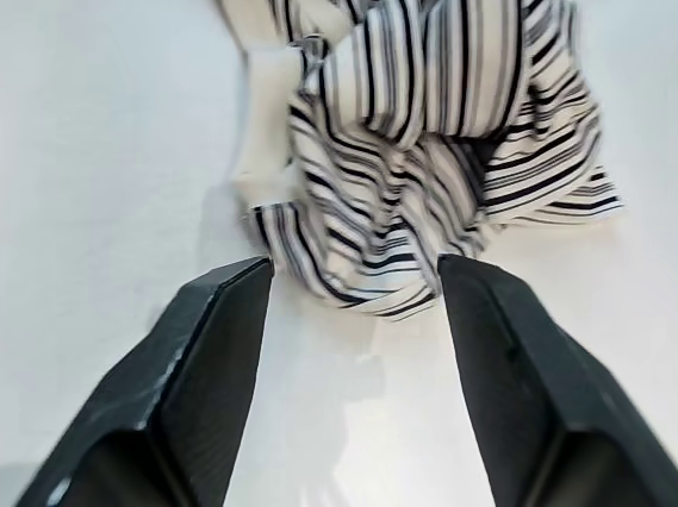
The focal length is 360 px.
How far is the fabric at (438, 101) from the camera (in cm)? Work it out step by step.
Actual size ≈ 15.6 cm
Endpoints: (246, 135), (582, 77)
Apparent size = √((582 - 246)² + (135 - 77)²) = 341 px
Distance = focal length × actual size / apparent size = 360 × 15.6 / 341 = 16.5 cm
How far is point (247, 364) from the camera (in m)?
0.084
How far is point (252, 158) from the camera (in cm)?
16.1
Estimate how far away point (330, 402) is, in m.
0.144
